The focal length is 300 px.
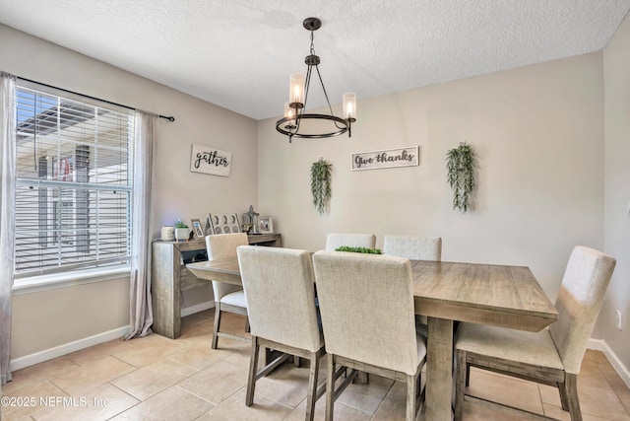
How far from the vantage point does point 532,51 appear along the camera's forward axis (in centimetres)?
261

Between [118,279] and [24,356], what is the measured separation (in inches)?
32.4

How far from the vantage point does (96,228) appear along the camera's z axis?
2.78 m

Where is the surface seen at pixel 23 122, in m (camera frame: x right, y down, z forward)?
(-2.26, -0.68, 2.35)

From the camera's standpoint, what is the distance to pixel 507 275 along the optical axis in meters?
1.92

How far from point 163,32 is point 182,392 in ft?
8.54

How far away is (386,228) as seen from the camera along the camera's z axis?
11.6ft

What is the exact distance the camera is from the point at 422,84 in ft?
10.7

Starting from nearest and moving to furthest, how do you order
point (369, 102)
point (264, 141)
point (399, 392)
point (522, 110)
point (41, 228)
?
point (399, 392) → point (41, 228) → point (522, 110) → point (369, 102) → point (264, 141)

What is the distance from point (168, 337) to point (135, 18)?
2.68 m

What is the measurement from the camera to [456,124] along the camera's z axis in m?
3.17

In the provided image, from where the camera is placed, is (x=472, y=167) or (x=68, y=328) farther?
(x=472, y=167)

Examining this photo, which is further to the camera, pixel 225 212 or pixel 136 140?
pixel 225 212

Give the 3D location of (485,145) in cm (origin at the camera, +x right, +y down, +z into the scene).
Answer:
(171, -65, 304)

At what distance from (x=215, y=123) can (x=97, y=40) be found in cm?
156

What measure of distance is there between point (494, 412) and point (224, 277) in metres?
1.88

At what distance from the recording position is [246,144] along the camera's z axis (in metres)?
4.37

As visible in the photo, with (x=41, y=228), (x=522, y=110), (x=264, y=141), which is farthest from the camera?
(x=264, y=141)

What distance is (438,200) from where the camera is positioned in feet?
10.7

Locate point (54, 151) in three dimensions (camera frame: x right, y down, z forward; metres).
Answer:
(-2.16, -0.49, 2.51)

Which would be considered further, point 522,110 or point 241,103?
point 241,103

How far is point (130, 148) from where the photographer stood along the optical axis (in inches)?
119

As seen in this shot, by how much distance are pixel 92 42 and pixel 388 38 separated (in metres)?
2.39
